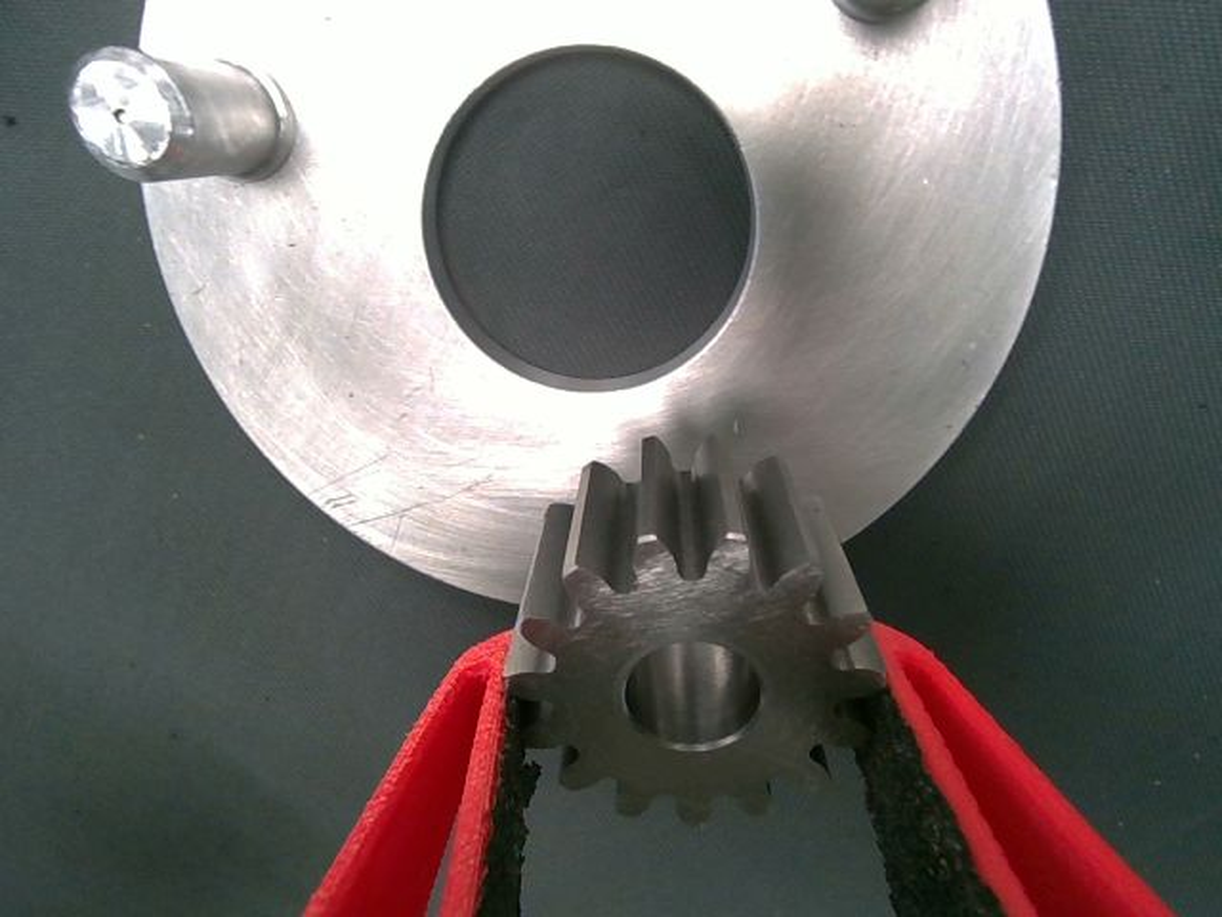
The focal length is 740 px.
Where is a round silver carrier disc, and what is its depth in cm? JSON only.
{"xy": [898, 138], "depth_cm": 10.2}
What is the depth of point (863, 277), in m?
0.110
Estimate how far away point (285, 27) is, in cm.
9.9
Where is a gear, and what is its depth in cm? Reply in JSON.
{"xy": [676, 663], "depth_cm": 8.7}
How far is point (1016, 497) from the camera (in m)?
0.130
